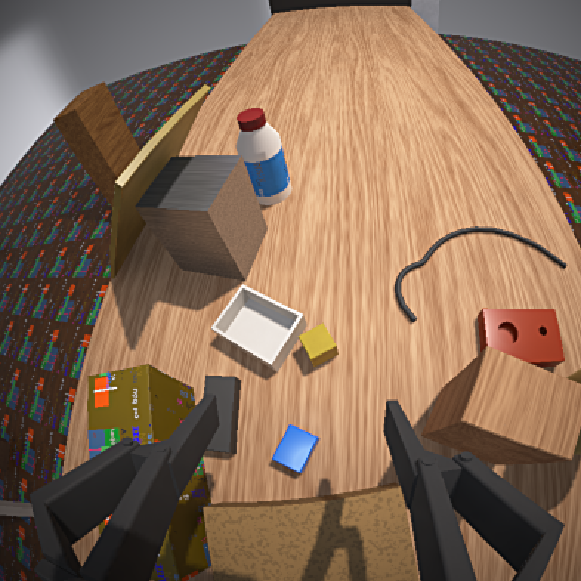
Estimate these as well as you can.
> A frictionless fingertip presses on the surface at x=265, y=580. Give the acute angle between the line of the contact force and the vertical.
0°
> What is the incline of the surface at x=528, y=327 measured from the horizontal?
0°
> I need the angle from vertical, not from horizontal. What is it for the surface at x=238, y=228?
0°
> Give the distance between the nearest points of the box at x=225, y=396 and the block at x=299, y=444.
3.5 cm
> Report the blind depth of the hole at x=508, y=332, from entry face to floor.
0.9 cm
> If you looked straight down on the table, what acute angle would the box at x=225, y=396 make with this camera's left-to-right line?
87°
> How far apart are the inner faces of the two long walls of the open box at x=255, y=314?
4.6 cm
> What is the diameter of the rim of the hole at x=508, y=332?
2.2 cm
